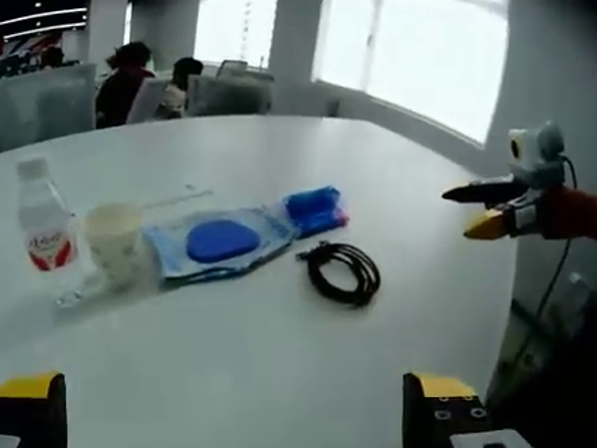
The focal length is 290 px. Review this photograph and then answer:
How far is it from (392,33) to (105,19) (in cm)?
504.7

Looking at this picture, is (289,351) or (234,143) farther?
(234,143)

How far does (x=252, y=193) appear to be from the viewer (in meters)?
0.587

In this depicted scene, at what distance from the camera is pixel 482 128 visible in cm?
191.9

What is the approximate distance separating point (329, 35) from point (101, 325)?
10.666 feet

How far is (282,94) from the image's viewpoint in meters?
3.216

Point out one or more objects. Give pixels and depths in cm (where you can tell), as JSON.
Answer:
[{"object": "paper cup", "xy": [113, 241], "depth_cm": 27.0}, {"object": "clear packet", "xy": [208, 242]}, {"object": "water bottle", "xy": [43, 238]}]

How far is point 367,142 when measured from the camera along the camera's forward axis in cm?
122.1

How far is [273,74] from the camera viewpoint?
3.229m

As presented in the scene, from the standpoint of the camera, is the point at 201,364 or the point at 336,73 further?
the point at 336,73

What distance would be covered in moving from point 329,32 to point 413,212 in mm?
2789

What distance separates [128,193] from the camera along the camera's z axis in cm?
49.6

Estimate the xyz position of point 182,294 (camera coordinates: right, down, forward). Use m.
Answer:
(-0.140, 0.086, 0.327)

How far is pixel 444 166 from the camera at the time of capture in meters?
1.241

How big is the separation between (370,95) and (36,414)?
9.637ft

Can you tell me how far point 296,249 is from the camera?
0.456 metres

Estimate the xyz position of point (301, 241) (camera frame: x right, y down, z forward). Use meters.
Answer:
(0.006, 0.028, 0.479)

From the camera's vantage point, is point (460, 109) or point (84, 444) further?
point (460, 109)
